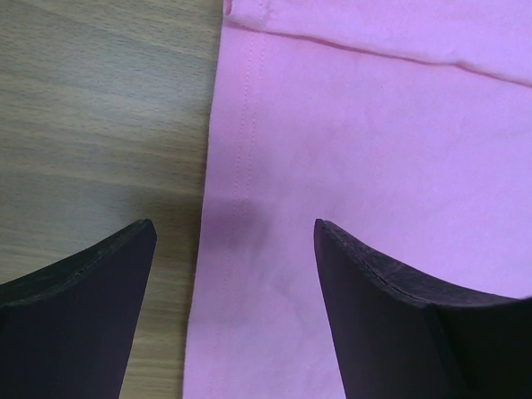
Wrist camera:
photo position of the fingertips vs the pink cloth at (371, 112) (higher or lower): lower
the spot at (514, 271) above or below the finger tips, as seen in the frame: below
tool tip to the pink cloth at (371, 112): 97 mm
